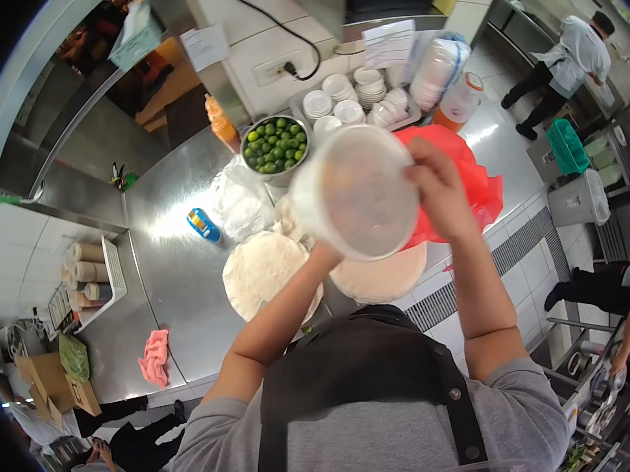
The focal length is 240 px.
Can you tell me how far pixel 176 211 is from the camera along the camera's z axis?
697mm

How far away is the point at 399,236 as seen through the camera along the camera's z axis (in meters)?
0.247

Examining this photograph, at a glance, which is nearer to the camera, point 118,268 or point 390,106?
point 390,106

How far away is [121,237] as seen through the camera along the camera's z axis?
718mm

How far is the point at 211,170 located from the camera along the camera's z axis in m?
0.703

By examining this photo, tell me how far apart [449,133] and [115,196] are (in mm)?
1173

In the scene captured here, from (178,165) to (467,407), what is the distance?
94.0 cm

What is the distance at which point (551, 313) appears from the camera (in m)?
1.237

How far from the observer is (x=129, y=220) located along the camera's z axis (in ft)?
2.348

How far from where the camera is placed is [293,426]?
0.187m

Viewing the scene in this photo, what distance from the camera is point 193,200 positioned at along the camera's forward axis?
0.691m

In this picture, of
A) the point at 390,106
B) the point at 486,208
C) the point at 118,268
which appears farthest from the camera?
the point at 118,268

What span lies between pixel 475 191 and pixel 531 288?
173.1cm

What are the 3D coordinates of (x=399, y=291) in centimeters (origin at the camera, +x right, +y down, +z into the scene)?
(20.8, 13.9, 56.5)

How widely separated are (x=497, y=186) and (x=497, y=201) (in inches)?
1.32

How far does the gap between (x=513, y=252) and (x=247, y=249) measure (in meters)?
1.886

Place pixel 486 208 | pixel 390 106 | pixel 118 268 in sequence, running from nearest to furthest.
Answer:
pixel 486 208
pixel 390 106
pixel 118 268

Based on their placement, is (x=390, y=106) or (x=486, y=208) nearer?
(x=486, y=208)

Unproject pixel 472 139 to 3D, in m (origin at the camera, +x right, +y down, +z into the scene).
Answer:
(1.720, -1.091, 2.108)

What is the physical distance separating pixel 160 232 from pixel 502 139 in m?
2.770

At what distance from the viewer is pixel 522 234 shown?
1425 mm

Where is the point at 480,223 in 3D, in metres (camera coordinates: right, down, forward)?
(0.359, -0.028, 0.439)

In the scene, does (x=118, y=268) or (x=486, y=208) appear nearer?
(x=486, y=208)
